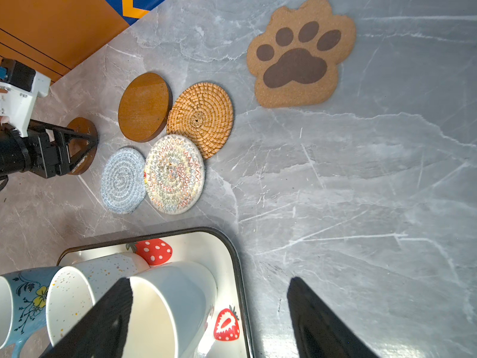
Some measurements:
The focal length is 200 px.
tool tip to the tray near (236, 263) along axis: 9.6cm
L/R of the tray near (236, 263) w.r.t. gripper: right
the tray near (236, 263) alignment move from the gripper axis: 2.9cm right and 9.7cm down
